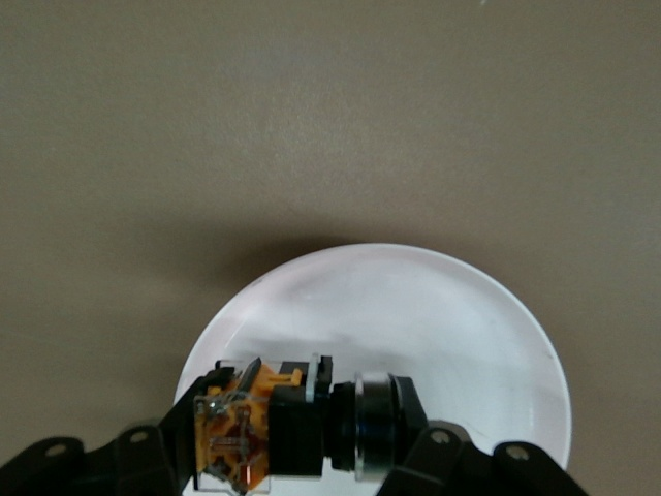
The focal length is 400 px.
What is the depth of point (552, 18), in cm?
17.7
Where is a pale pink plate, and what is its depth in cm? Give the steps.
Pixel: (413, 310)
Edges: (222, 308), (561, 369)
Apparent span = √((561 − 222)² + (369 − 308)²) = 344 px
Actual span ≈ 15.3 cm
Depth = focal length × actual span / apparent span = 400 × 15.3 / 344 = 17.8 cm
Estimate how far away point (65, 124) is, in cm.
18.0
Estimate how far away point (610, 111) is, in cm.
18.3
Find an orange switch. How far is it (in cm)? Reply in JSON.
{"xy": [279, 419], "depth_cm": 12.4}
